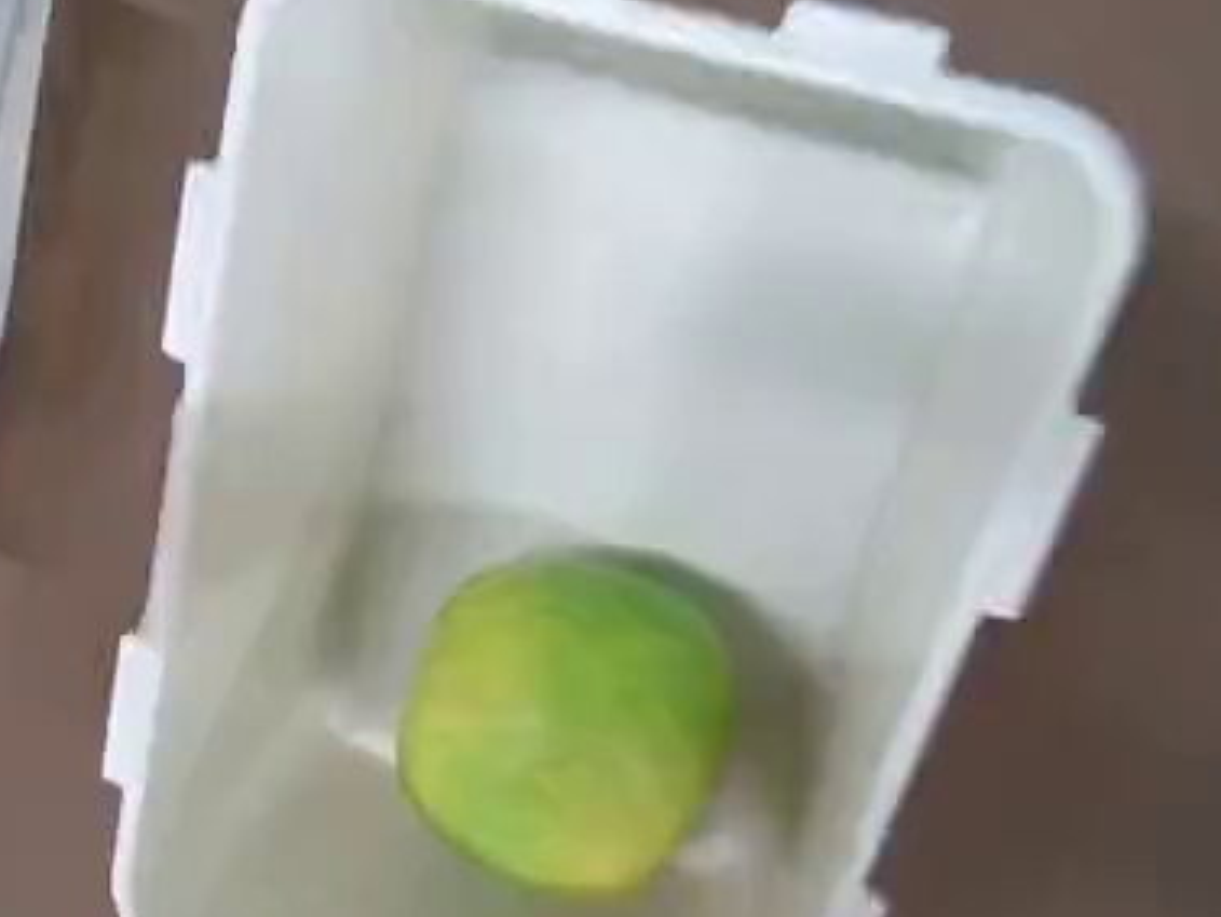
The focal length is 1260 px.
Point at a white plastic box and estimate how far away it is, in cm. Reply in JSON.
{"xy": [552, 260], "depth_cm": 31.3}
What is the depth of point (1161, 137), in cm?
27.2
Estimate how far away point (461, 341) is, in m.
0.326
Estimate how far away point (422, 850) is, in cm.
33.7
